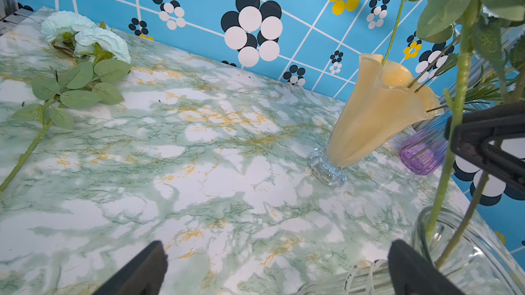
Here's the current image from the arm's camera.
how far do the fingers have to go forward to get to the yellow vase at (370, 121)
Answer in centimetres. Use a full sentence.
The forward distance from the fingertips along the gripper's pointing direction to the yellow vase at (370, 121) is 26.5 centimetres.
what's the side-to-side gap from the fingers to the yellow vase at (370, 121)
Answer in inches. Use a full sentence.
Measured left/right from the fingertips, the yellow vase at (370, 121) sits 6.1 inches right.
